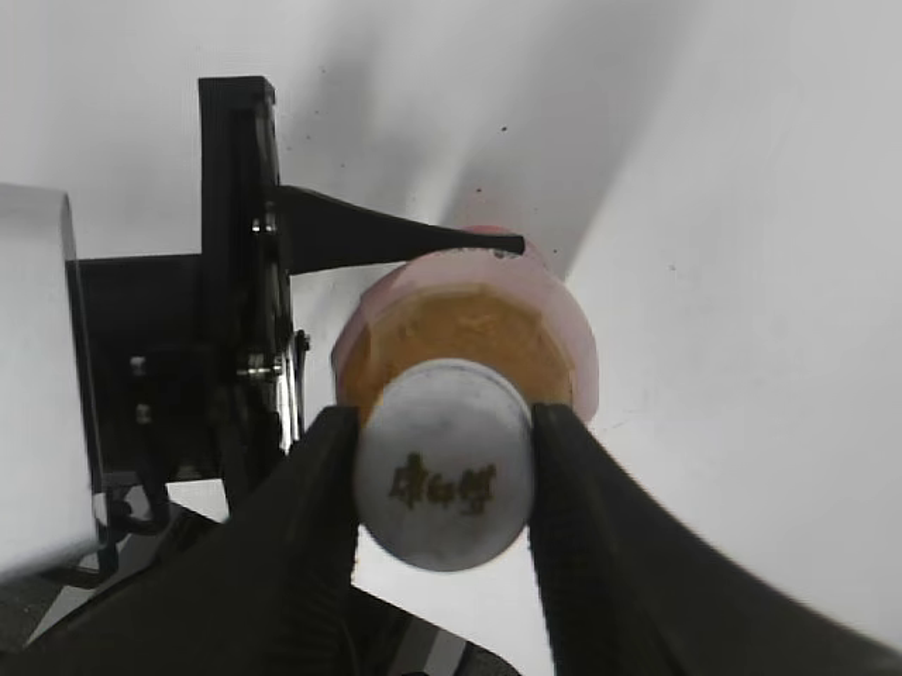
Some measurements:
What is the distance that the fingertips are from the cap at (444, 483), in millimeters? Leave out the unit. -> 20
